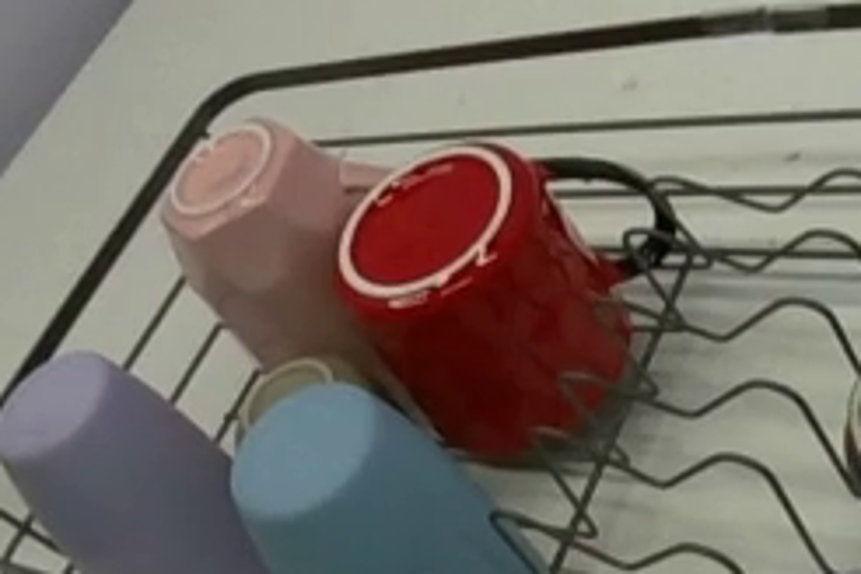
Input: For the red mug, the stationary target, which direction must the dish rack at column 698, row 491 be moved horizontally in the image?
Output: left
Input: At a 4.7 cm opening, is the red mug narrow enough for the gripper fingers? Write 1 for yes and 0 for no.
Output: 0
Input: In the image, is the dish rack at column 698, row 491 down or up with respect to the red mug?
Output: down
